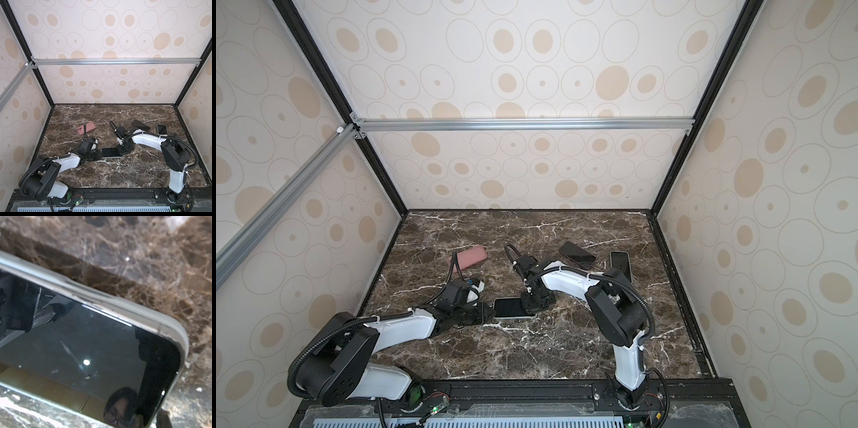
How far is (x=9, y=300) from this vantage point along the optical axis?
0.309 ft

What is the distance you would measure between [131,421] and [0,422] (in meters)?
0.128

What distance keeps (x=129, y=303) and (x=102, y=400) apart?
0.179 feet

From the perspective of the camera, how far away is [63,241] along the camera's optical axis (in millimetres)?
85

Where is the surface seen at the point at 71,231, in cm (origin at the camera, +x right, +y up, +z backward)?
(-1.4, 3.7, -8.2)

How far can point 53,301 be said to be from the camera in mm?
87

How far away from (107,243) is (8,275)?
0.152 ft

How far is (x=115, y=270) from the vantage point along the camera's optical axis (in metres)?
0.081

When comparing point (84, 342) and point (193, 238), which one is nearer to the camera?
point (193, 238)

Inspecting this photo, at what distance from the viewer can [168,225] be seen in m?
0.065

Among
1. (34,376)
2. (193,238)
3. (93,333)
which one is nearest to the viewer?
(193,238)

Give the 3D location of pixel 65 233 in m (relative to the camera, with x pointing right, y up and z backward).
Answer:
(-0.017, 0.037, -0.083)

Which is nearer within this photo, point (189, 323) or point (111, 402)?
point (189, 323)

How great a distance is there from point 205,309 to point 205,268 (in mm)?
18

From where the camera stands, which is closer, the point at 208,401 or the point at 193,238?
the point at 193,238

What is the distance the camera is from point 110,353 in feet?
0.287

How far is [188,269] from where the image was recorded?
6.8 cm

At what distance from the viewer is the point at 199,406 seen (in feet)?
0.303

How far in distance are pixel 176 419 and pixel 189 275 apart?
0.281 ft

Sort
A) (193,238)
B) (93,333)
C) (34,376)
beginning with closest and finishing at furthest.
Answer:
(193,238) → (93,333) → (34,376)

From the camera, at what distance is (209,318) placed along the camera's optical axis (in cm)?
7.2

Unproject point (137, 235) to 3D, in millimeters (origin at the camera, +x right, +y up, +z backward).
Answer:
(14, 34, -71)

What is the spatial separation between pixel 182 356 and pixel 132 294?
0.036m
